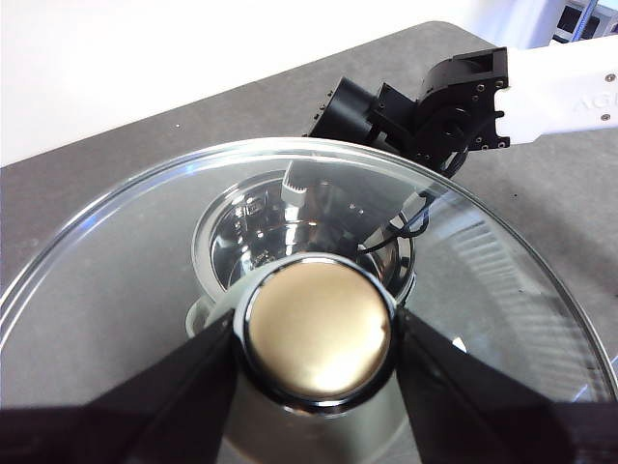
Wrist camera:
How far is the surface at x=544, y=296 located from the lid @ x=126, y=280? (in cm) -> 50.6 centimeters.
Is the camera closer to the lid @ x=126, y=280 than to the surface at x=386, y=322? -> No.
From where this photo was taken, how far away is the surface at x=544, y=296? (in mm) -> 211 millimeters.
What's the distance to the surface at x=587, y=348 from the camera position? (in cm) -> 19.1 centimeters.
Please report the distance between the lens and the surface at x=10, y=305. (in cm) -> 18.0 centimeters.
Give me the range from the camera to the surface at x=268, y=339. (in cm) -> 10.7 centimeters.
